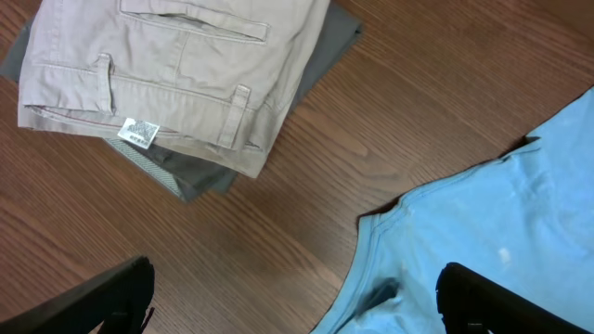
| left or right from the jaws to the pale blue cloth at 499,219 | right |
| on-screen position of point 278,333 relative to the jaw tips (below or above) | below |
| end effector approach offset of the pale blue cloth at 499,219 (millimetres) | 183 |
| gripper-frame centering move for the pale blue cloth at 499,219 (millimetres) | 208 to the right; 111 down |
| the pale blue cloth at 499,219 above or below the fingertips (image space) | above |
